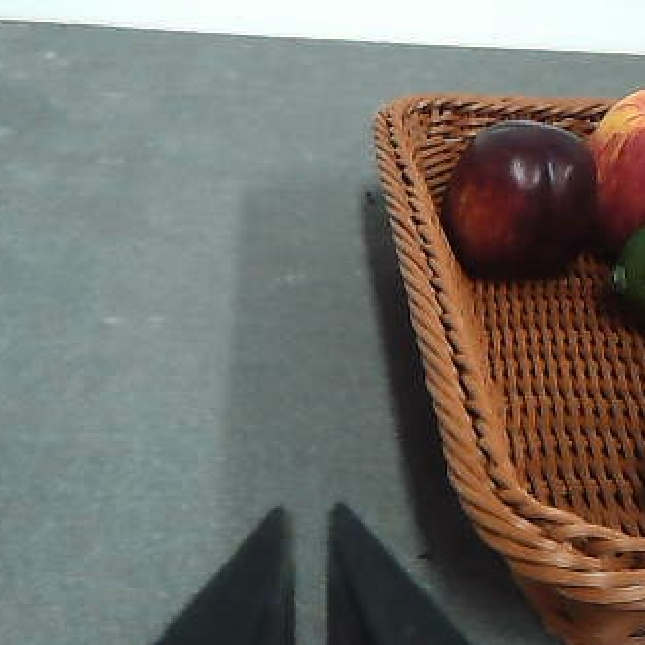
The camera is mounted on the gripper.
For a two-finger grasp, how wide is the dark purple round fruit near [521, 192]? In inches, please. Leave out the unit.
2.4
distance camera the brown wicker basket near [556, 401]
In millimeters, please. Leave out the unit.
327
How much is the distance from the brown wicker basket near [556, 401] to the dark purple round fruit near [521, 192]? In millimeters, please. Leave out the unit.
88
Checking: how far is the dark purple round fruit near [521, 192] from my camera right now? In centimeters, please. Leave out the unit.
36.5
